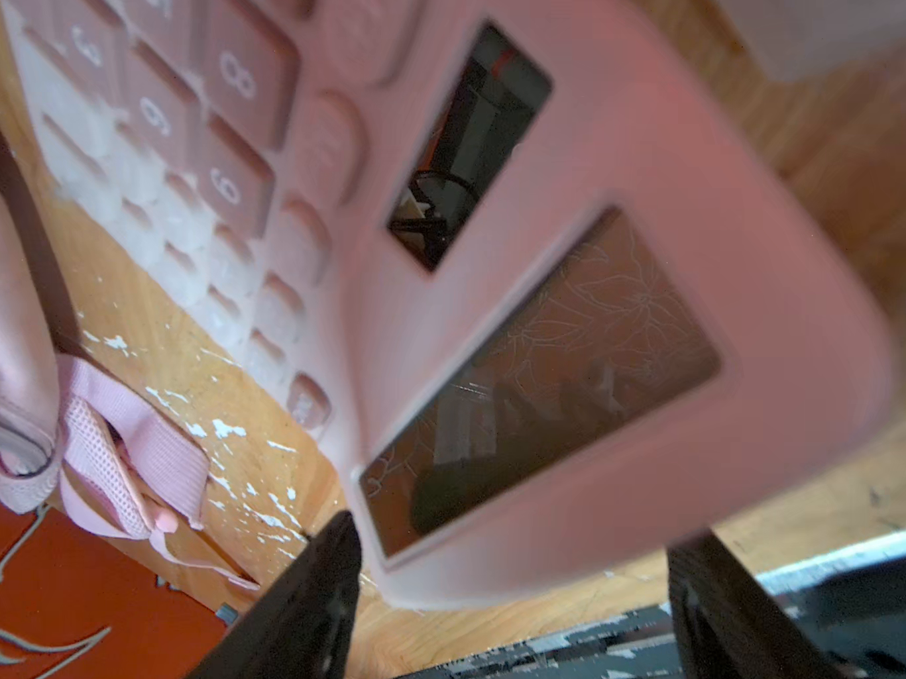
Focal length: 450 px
<question>Hit the bag at (14, 405) from its left side, as seen in the image: would it move toward the picture's middle?</question>
<answer>yes</answer>
<question>To tow the bag at (14, 405) further from the centre of the photo, which side of it should the rope be tied to, left or right?</question>
<answer>left</answer>
